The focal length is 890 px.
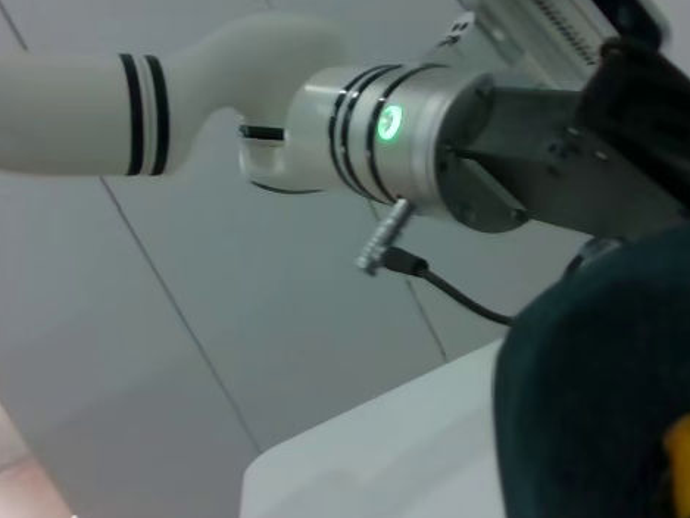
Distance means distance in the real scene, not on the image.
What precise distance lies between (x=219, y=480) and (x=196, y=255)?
407mm

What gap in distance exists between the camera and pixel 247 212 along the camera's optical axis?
1463 mm

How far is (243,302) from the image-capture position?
1497 mm

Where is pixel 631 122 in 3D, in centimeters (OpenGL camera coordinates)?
(8.9, 4.2, -28.1)

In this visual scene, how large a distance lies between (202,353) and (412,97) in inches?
45.96

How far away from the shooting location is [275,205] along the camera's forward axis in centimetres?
145.9

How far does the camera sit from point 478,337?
1.518 metres

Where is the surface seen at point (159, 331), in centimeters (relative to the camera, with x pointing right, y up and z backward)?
(-31.5, -12.4, -150.9)

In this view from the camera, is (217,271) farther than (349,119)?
Yes

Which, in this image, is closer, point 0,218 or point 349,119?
point 349,119

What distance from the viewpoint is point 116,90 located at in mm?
465

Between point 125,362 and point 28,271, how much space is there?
220 mm

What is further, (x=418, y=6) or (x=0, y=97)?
(x=418, y=6)

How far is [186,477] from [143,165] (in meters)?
1.175

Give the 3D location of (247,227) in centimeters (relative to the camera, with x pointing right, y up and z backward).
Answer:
(-16.0, 5.2, -146.9)

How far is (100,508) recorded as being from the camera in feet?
5.174

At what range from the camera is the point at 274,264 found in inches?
58.34

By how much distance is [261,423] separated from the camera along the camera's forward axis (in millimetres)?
1544

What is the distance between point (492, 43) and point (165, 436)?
4.083 ft

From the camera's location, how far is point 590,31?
1.387 ft

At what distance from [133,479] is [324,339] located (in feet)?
1.393
